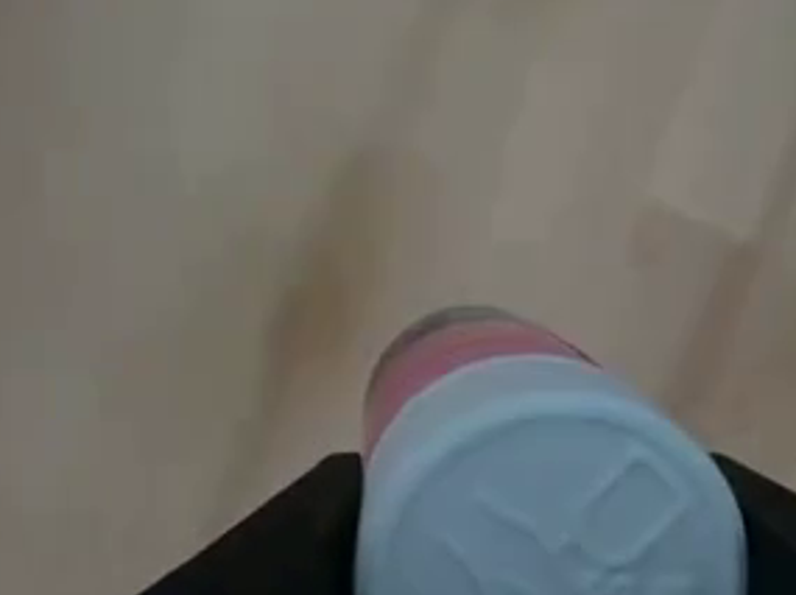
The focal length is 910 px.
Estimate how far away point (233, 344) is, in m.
0.268
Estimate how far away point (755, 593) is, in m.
0.086
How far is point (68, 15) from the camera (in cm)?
25.0
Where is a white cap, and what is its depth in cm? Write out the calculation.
Pixel: (548, 568)
Endpoints: (358, 561), (744, 561)
Size in pixels = 744 - 358 = 386 px
Real size ≈ 3.7 cm
Distance = focal length × real size / size in pixels = 910 × 3.7 / 386 = 8.7 cm
